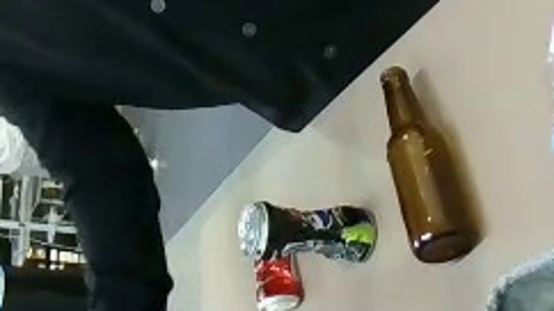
Sweeping the dark can at pixel (x=271, y=232) closer to the brown bottle at pixel (x=433, y=200): fingers go on which side of the dark can at pixel (x=271, y=232), left or right, in the camera view? Answer: Left
On which side should I place a label so it sits over the brown bottle at pixel (x=433, y=200), right or left? Answer: Right
